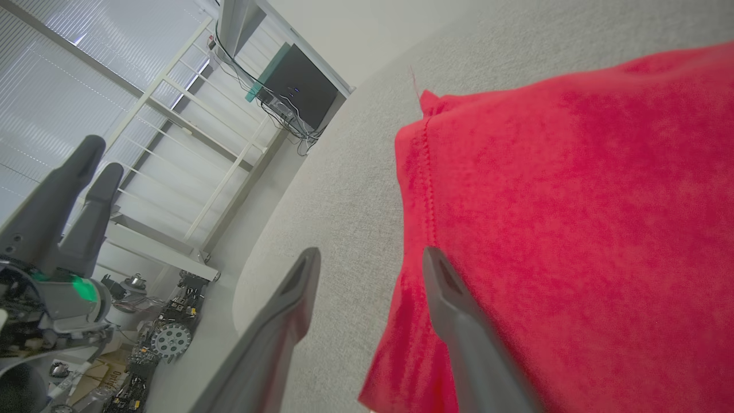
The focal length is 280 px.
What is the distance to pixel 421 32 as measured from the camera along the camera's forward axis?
0.721 m

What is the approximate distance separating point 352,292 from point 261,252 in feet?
0.844

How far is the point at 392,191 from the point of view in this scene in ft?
0.680

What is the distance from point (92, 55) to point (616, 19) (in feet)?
9.352

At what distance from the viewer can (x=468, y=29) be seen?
0.266m

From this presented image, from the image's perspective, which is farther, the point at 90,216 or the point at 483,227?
the point at 90,216

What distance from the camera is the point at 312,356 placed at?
19.9 cm

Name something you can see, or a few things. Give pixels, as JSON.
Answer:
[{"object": "red fabric", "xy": [573, 218]}]

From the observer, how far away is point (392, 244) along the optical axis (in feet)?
0.584

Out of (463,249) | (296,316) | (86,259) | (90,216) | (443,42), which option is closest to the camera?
(296,316)

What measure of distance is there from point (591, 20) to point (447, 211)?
144 mm

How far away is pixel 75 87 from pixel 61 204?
104.92 inches

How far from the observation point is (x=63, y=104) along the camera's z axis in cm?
181.8

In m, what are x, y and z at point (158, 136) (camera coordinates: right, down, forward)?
(-1.618, -0.716, 2.165)

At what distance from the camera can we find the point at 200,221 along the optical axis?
2434 millimetres

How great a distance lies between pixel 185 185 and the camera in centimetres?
233.5

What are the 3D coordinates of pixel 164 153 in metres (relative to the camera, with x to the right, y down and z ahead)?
(-1.602, -0.593, 2.210)

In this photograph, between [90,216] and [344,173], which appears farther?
[344,173]
